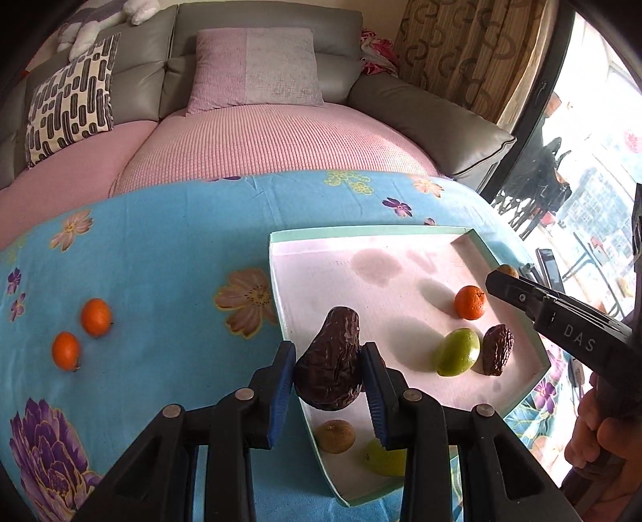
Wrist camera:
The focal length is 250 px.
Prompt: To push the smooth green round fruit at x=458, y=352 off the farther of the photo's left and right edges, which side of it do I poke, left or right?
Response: right

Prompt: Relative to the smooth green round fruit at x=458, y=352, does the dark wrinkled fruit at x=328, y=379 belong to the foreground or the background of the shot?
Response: the foreground

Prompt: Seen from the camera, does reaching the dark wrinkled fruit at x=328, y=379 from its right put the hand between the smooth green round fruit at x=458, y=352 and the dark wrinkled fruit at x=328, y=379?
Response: yes

